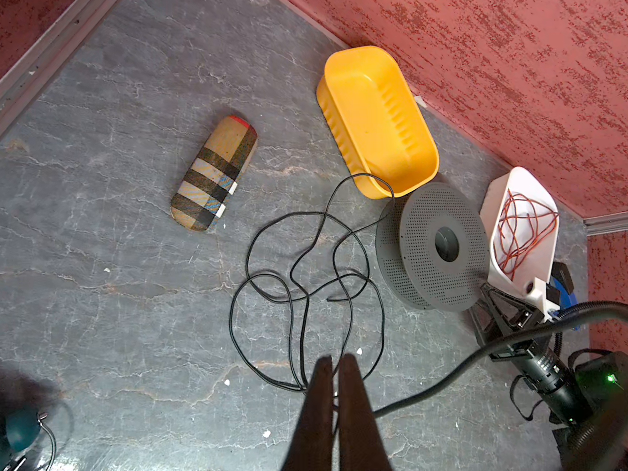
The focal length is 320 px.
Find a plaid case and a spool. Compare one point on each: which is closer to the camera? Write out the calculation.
Plaid case: at (208, 186), depth ≈ 40.3 cm
Spool: at (430, 236), depth ≈ 51.0 cm
Comparison: 40.3 < 51.0
Closer to the camera: plaid case
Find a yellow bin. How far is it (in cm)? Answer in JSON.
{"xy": [380, 131], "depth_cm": 60.3}
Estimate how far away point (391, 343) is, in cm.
50.9
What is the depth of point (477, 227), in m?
0.567
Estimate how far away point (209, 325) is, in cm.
39.9
